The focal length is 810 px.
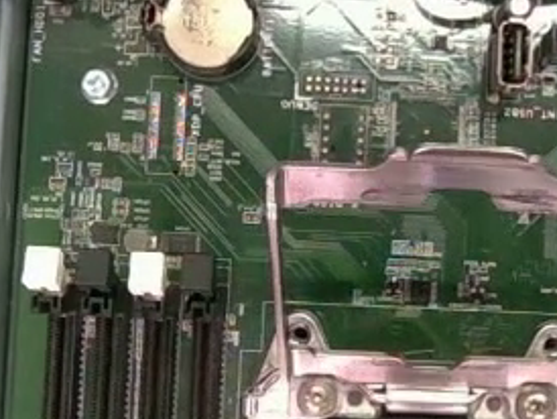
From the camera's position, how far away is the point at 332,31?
180mm

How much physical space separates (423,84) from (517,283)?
49mm

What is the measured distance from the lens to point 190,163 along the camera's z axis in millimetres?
181

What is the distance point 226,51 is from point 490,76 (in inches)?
2.23

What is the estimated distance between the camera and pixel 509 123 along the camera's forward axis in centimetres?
17.5

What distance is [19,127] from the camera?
185 millimetres

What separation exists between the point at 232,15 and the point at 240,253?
51 millimetres

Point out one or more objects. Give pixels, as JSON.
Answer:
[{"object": "metal load plate", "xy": [450, 163]}]

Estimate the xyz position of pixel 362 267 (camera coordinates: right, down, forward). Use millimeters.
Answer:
(19, 13, 176)

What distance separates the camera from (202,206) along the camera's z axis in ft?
0.590

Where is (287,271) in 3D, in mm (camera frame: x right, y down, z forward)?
(2, 14, 177)

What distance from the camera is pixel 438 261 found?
6.85 inches

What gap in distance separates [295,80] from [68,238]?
6.0 centimetres

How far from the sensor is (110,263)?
0.164 m

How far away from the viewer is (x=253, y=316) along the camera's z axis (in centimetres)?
17.7
